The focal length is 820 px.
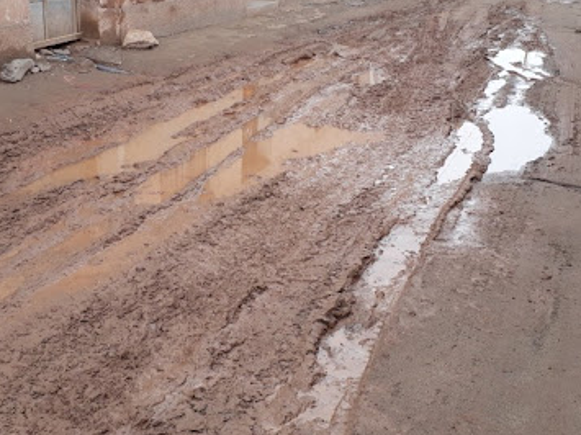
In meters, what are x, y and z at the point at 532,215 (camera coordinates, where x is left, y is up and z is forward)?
(-1.66, 0.02, 5.68)

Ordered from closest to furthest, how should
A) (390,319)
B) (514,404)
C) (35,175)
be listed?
(514,404) → (390,319) → (35,175)

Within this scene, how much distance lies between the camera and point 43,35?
9205mm

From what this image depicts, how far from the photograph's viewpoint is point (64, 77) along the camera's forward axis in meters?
8.32

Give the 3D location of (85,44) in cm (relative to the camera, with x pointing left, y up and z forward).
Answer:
(245, 207, 961)

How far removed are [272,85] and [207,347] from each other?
527 cm

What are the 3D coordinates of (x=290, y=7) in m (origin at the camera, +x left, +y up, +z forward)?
(0.00, 3.80, 14.60)

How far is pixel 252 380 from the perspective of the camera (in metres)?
3.62

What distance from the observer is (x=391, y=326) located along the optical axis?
4148 millimetres

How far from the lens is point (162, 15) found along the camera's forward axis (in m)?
10.8

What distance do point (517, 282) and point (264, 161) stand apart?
2397 millimetres

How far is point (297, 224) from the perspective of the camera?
525 cm

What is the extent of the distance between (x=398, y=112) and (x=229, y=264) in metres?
3.87

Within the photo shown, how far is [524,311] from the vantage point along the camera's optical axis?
438 centimetres

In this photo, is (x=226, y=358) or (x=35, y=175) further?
(x=35, y=175)

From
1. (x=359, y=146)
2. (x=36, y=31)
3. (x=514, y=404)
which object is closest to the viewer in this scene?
(x=514, y=404)

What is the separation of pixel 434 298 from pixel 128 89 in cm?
468

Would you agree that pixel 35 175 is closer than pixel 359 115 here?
Yes

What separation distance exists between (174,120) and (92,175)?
1574mm

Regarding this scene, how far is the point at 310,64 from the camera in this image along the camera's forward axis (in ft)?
32.4

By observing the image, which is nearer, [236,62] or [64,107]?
[64,107]

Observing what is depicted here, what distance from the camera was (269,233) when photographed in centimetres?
510

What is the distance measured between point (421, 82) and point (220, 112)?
277 centimetres
